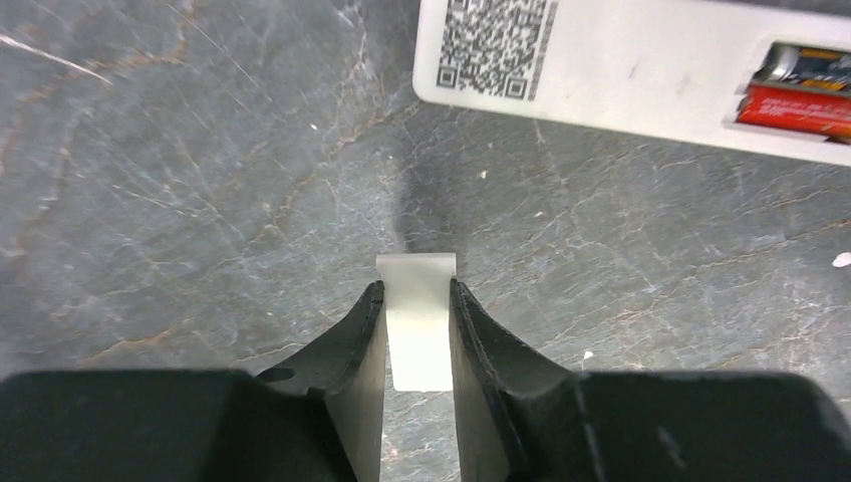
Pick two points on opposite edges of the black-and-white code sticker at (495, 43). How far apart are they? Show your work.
Real size ≈ 2.8 cm
Edge pixels: (443, 35), (546, 51)
Size in pixels = √((546 - 443)² + (51 - 35)²) = 104 px
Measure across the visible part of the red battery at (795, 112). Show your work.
Real size ≈ 1.0 cm
Edge pixels: (793, 129), (798, 91)
Size in pixels = √((798 - 793)² + (129 - 91)²) = 38 px
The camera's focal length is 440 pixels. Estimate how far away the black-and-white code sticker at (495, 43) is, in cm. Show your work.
Depth = focal length · real size / size in pixels = 440 · 2.8 / 104 = 11.8 cm
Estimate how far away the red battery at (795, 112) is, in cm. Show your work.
Depth = focal length · real size / size in pixels = 440 · 1.0 / 38 = 11.6 cm
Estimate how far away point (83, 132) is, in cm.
16.5
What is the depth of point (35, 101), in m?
0.161
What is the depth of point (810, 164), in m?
0.143
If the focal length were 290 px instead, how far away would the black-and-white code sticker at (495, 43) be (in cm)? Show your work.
Depth = focal length · real size / size in pixels = 290 · 2.8 / 104 = 7.8 cm
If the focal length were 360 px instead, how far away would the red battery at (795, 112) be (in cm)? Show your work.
Depth = focal length · real size / size in pixels = 360 · 1.0 / 38 = 9.5 cm
